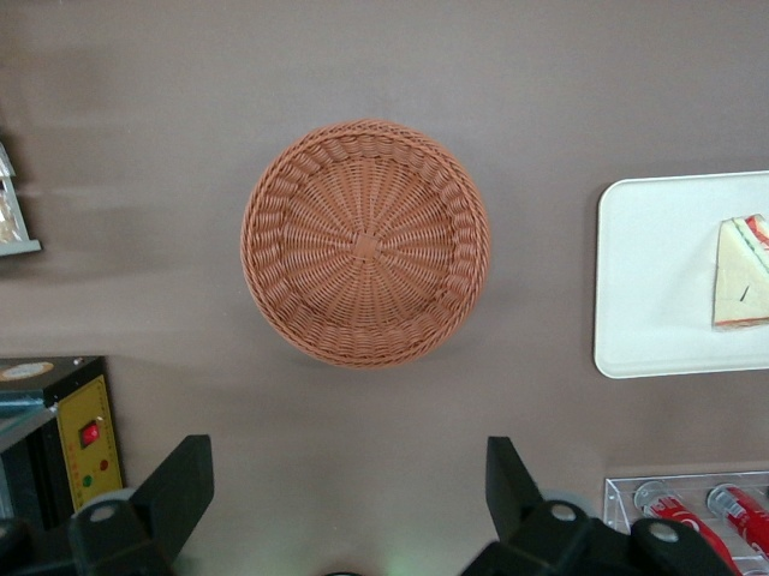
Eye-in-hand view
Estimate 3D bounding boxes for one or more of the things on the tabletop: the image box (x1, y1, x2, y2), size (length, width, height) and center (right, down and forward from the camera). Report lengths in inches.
- round wicker basket: [240, 120, 490, 368], [11.1, 11.1, 2.3], [-0.9, -1.9, 22.6] in

